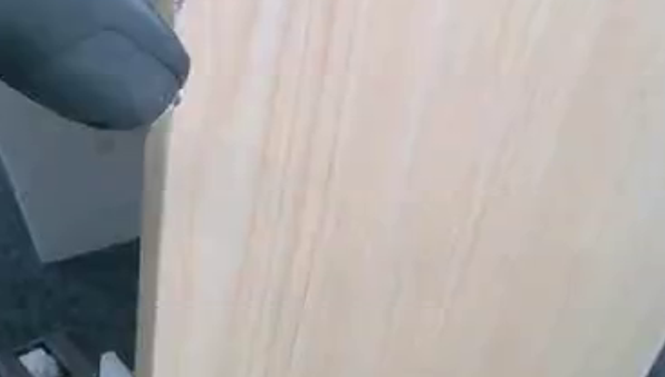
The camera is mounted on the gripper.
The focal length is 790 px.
the table at (433,231) vs the spot at pixel (89,147) nearer camera = table at (433,231)
depth reading for the spot at pixel (482,37) (millimeters) = 371
the spot at pixel (318,194) depth (millimeters) = 344
deeper object, the spot at pixel (568,116) vs the spot at pixel (388,142) = spot at pixel (568,116)
camera depth of the spot at pixel (468,178) (millimeters) = 420
the spot at pixel (20,256) distance from lens (millimeters) = 1237
straight-line distance the table at (433,231) to the spot at pixel (388,142) (millimeters) = 81
line length the spot at pixel (468,178) to the spot at pixel (482,37) (millimeters) = 79
